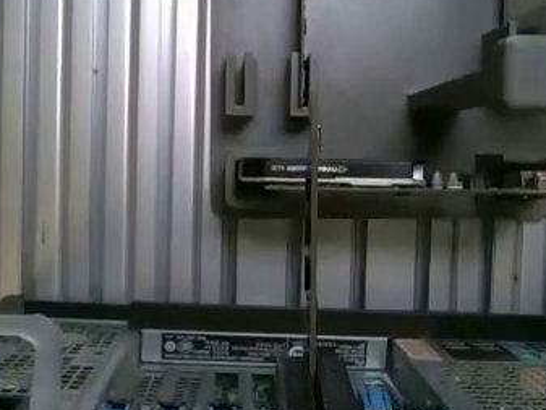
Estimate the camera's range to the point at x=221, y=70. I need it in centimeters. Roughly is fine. 37cm
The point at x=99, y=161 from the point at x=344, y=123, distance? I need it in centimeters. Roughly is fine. 15cm
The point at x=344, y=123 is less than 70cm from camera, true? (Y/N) Y
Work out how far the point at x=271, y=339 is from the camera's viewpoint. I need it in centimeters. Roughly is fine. 37cm
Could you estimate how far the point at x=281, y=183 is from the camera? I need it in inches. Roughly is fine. 12in
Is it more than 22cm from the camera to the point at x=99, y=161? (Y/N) Y
